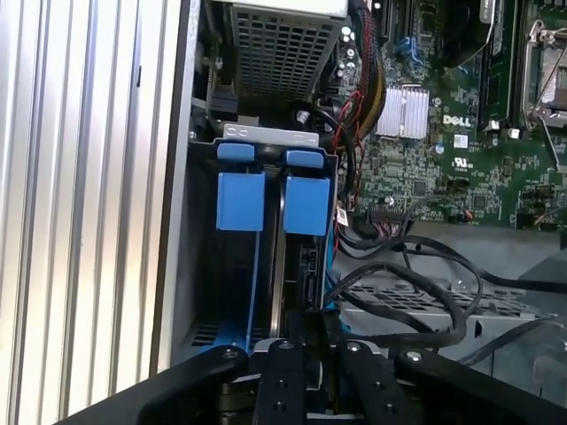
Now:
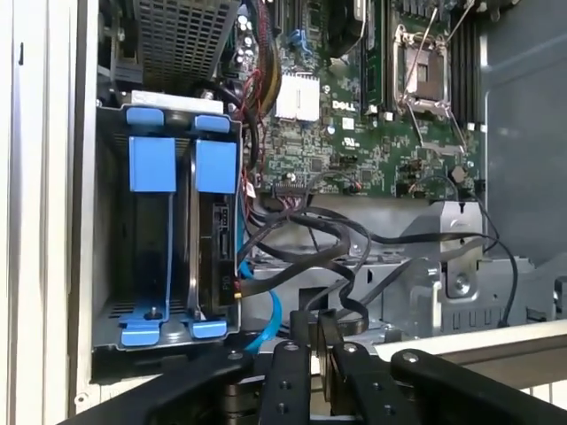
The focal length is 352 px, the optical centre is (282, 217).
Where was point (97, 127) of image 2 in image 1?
[188, 159]
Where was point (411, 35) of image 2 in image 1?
[552, 33]
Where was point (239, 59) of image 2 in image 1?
[340, 73]
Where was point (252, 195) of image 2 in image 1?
[345, 222]
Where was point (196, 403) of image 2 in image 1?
on the gripper
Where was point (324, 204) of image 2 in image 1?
[426, 233]
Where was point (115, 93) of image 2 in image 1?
[210, 121]
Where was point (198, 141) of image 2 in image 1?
[289, 177]
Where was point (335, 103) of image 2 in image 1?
[446, 117]
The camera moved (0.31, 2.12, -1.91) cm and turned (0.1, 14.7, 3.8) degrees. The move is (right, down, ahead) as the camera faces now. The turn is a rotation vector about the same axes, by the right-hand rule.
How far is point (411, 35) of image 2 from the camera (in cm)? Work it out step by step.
Same point in image 1: (552, 33)
Lens distortion: small
With the camera's turn undone = (552, 33) rotated by (-0.1, -14.7, -3.8) degrees = (419, 46)
Disparity in y = 46 - 35 = 11 px
Pixels from centre = 46 - 217 = -171 px
Depth = (focal length × move down - pixels from centre × move ahead) / disparity = (352 × 2.12 - (-171) × (-1.91)) / 11 = (746.24 - 326.61) / 11 = 419.63 / 11 = 38.1 cm
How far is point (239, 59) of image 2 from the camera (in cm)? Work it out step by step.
Same point in image 1: (340, 73)
Lens distortion: small
With the camera's turn undone = (340, 73) rotated by (-0.1, -14.7, -3.8) degrees = (240, 74)
Disparity in y = 74 - 59 = 15 px
Pixels from centre = 74 - 217 = -143 px
Depth = (focal length × move down - pixels from centre × move ahead) / disparity = (352 × 2.12 - (-143) × (-1.91)) / 15 = (746.24 - 273.13) / 15 = 473.11 / 15 = 31.5 cm
